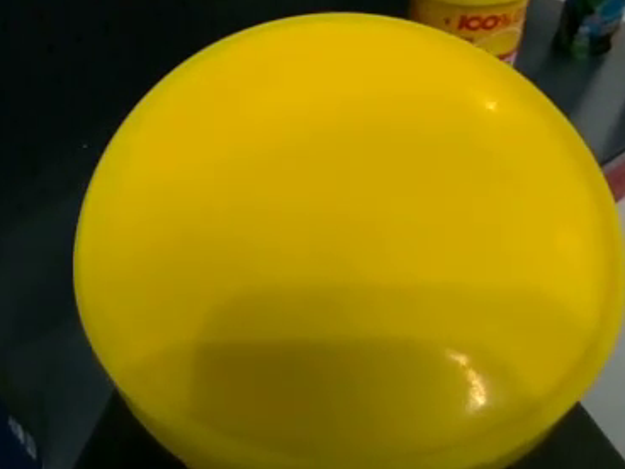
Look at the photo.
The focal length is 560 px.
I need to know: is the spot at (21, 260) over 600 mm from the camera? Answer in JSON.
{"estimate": false}
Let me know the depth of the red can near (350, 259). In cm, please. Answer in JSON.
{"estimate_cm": 6.6}
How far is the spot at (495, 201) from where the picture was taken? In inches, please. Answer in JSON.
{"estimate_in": 2.8}
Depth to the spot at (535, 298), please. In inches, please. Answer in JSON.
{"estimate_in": 2.6}
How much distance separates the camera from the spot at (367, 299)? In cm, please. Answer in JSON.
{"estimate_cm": 6.4}
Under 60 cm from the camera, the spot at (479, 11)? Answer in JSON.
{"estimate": true}
